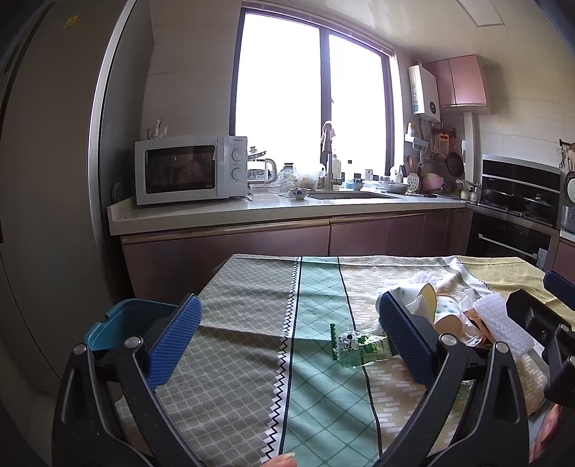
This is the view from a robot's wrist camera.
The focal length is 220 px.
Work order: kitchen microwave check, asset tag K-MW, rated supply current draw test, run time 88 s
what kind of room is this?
It's a kitchen, with a counter running under a large window.
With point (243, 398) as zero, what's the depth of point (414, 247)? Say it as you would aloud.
ninety-two centimetres
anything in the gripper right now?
No, the black fingers are open and there's nothing held between them.
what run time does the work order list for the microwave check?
The work order lists a run time of 88 s.
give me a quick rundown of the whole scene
A table with a striped, multicoloured covering fills the foreground, with a jumbled pile of cloth-like items on its right side and a teal bin off to the left. Behind it is a counter with a microwave, a sink and assorted kitchen items under a bright window. A tall grey fridge stands on the left, and there's a cooking area on the right.
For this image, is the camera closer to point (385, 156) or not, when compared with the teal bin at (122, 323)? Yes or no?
no
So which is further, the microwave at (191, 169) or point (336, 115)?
point (336, 115)
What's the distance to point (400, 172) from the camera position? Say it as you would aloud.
one hundred sixty-five centimetres
